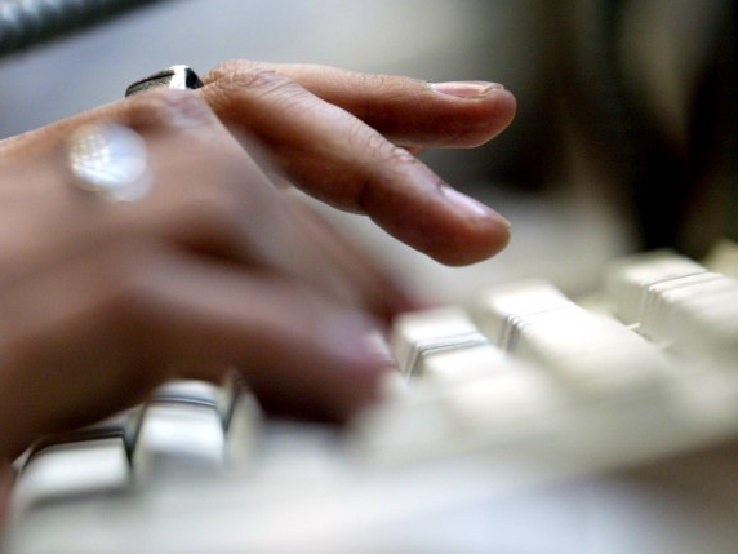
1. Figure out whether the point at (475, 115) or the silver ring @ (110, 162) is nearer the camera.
The silver ring @ (110, 162).
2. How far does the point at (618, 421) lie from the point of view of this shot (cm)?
21.0 centimetres.
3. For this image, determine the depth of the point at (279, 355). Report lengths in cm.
23.7 centimetres.
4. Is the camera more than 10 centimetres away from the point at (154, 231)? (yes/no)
Yes.
